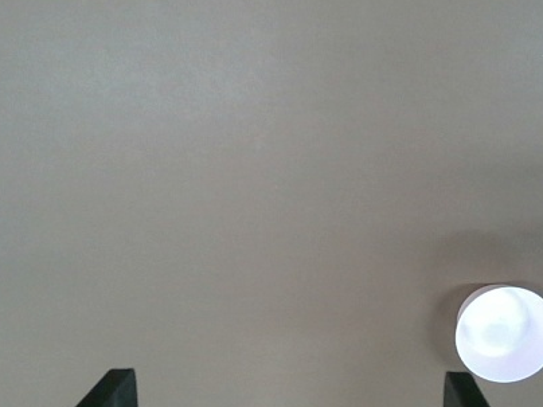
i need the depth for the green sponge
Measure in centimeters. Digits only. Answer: no green sponge visible
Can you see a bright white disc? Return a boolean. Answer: true
